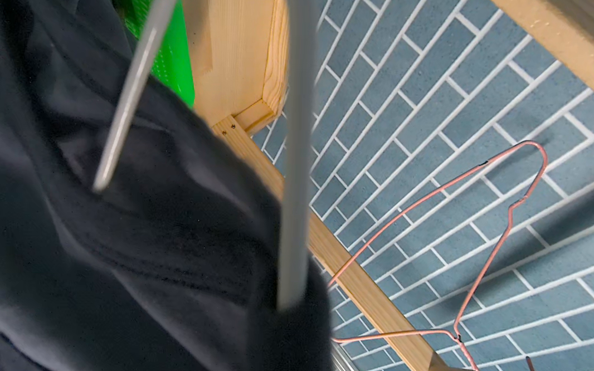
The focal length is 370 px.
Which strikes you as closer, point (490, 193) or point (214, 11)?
point (214, 11)

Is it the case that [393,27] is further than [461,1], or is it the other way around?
[393,27]

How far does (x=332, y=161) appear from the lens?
721 mm

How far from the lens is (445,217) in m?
0.604

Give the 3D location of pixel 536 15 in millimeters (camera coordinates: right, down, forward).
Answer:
(105, -71, 168)

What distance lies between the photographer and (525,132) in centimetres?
46.7

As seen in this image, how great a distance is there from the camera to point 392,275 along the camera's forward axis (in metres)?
0.747

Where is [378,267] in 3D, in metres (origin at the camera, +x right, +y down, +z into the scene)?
(0.160, 0.152, 0.765)

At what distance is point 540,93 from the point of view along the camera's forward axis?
43.8cm

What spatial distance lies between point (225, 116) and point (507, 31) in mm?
467

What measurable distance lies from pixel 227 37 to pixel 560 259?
53.2 centimetres

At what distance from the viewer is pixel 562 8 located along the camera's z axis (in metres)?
0.163

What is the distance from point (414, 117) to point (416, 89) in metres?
0.040

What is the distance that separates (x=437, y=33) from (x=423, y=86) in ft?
0.232

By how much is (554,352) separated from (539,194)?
0.247 metres

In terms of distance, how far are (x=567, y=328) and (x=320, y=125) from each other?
466mm

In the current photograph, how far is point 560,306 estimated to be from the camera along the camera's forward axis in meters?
0.540

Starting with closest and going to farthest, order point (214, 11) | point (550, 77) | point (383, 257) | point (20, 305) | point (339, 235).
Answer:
point (20, 305), point (550, 77), point (214, 11), point (383, 257), point (339, 235)

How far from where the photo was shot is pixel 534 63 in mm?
429

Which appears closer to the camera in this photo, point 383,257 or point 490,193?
point 490,193

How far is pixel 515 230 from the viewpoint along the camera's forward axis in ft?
1.753

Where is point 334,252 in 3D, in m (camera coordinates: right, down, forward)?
(0.062, 0.107, 0.652)

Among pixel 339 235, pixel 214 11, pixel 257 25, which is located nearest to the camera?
pixel 214 11
